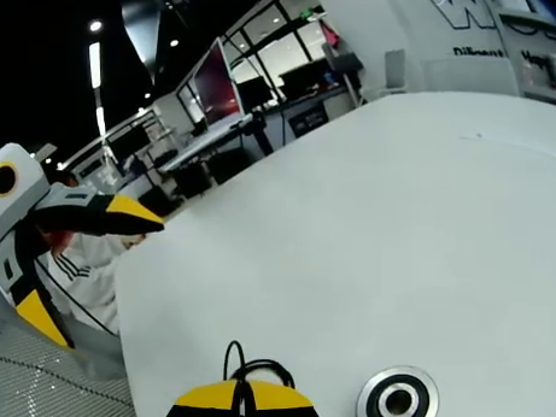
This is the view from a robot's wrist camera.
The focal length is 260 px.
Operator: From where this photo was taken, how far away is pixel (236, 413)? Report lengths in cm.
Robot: approximately 6.3 centimetres
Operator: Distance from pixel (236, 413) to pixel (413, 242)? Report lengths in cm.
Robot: approximately 19.0 centimetres
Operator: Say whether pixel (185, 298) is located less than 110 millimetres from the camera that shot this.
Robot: nope
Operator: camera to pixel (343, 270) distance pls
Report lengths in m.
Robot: approximately 0.201 metres
